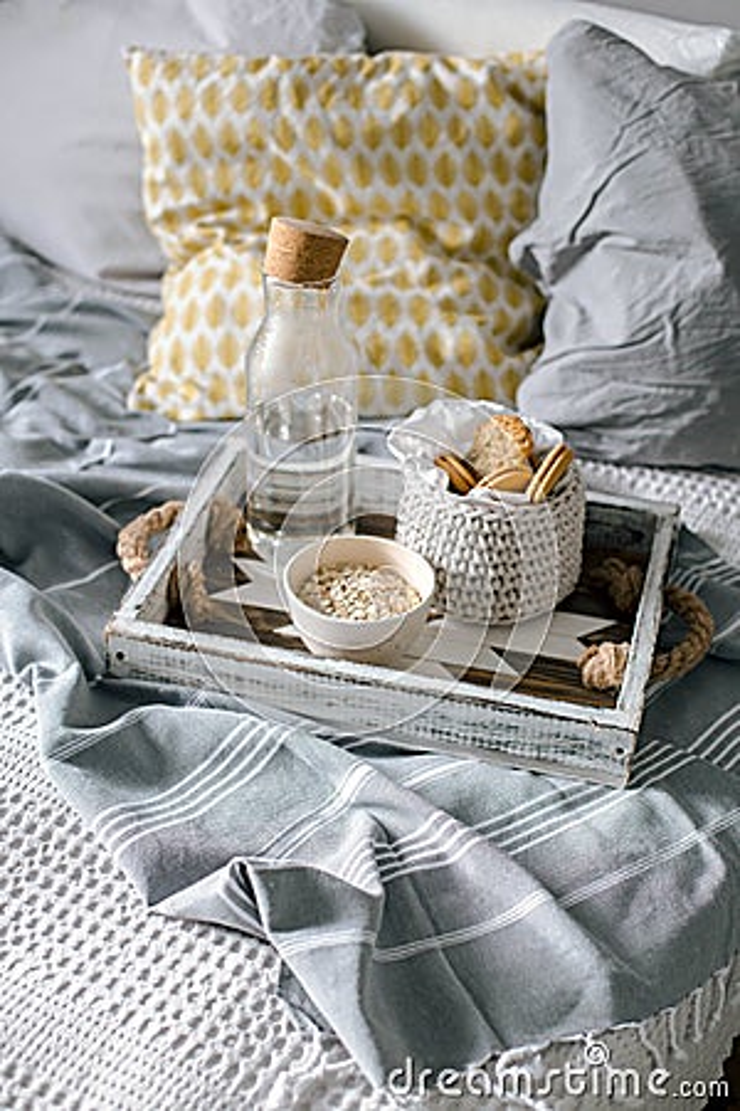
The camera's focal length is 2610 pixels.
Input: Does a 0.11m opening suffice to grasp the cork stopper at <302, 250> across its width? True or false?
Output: True
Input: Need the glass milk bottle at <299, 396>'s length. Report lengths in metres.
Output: Around 0.28m
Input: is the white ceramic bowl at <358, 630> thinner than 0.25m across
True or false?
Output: True
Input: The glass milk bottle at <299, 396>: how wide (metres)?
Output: Around 0.09m
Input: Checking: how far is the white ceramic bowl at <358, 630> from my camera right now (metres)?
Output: Around 1.97m
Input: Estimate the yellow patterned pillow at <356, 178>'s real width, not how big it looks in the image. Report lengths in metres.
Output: Around 0.37m
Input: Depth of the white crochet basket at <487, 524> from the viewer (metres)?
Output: Around 2.00m
